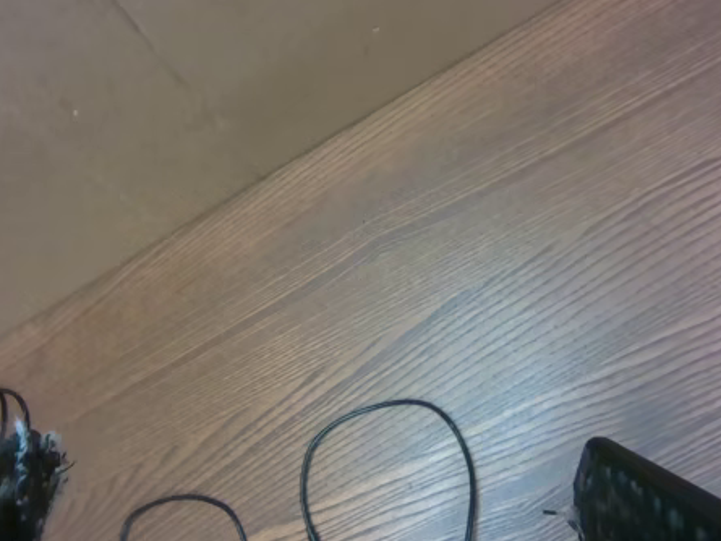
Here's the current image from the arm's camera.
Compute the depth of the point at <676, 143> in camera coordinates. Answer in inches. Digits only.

21.0

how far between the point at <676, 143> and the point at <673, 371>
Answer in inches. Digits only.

8.8

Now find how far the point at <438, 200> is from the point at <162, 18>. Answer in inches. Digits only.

12.8

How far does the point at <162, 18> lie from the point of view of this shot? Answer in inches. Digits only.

17.4

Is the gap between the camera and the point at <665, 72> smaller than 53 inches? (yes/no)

Yes.

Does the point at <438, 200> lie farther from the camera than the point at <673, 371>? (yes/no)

Yes.

